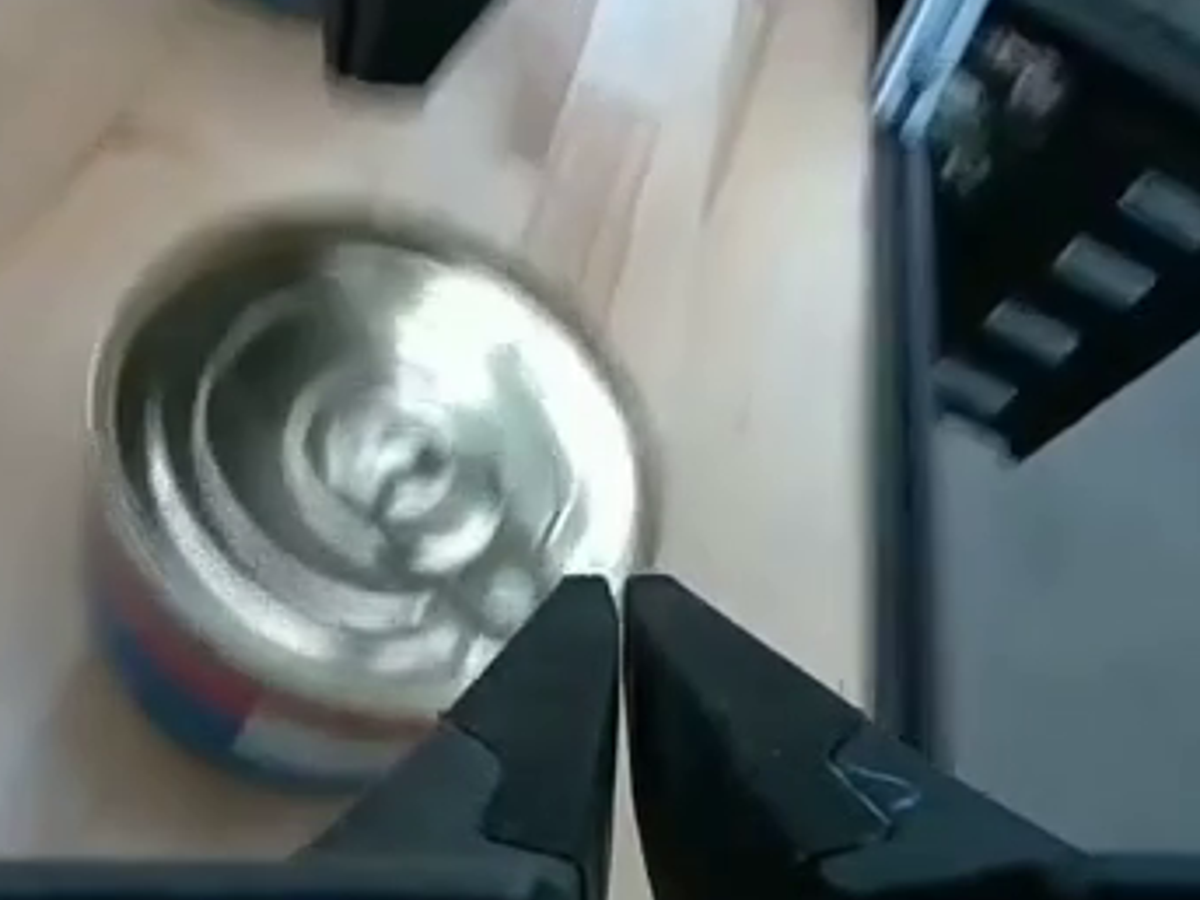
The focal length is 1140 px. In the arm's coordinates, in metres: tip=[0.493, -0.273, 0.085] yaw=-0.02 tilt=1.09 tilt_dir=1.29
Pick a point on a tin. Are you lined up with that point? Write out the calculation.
Tin: at (372, 442)
Going straight down, the gripper lands at: (341, 867)
Error right in the image ≈ -0.015 m, after correcting for the viewing angle (in raw pixels, the point is right of the landing spot)
Error up in the image ≈ 0.043 m
Image right, in the arm's axes = (cos(yaw), sin(yaw)) = (cos(-0.02), sin(-0.02)) = (1.000, -0.020)
Image up, in the arm's axes = (-sin(yaw), cos(yaw)) = (0.020, 1.000)
Move = error right · image right + error up · image up = -0.015 · (1.000, -0.020) + 0.043 · (0.020, 1.000) = (-0.014, 0.043) m
New position = tip + move = (0.493, -0.273) + (-0.014, 0.043) = (0.479, -0.230) m
Length of the move = √((-0.014)² + 0.043²) = 0.045 m
Lined up (within 0.02 m)? 0.045 ≥ 0.02, so no
